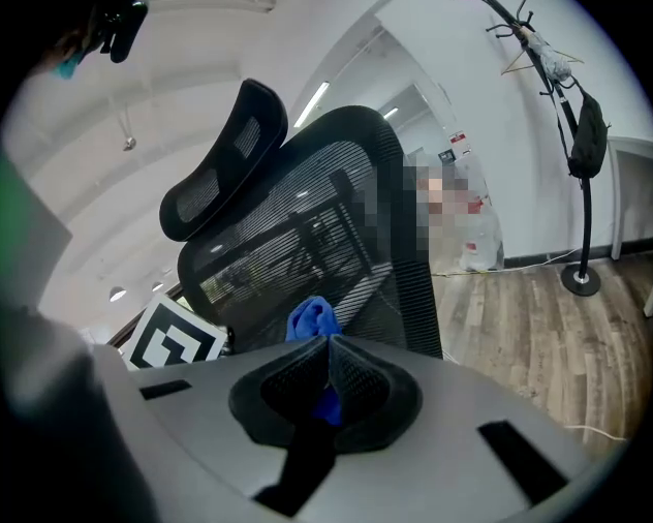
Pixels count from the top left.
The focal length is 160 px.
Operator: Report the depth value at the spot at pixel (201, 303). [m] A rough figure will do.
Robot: 0.32 meters.
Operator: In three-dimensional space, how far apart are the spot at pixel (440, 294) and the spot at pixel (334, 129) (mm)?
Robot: 1322 millimeters.
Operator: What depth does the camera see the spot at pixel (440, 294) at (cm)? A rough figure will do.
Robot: 105 centimeters.
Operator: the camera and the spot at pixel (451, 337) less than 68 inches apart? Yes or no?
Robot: Yes.
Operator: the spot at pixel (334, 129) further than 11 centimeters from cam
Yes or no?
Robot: Yes.
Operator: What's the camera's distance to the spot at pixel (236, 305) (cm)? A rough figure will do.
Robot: 30 centimeters.
